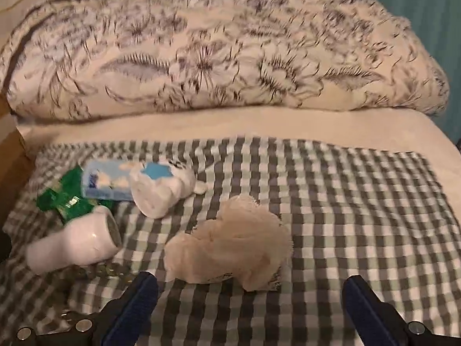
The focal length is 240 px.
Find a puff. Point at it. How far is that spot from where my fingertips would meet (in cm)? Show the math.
Where the fingertips would meet: at (252, 275), depth ≈ 12.9 cm
Puff: at (228, 246), depth ≈ 16.2 cm
Ahead = object depth − fingertip depth = 16.2 − 12.9 = 3.3 cm
Right of the fingertips ≈ -1.6 cm
Down from the fingertips ≈ -1.1 cm
Distance = √(ahead² + right² + down²) = √(3.3² + (-1.6)² + (-1.1)²) = 3.8 cm
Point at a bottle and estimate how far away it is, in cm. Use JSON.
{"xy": [74, 246], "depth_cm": 16.5}
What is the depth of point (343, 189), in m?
0.236
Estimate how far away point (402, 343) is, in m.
0.059
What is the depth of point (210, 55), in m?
0.306
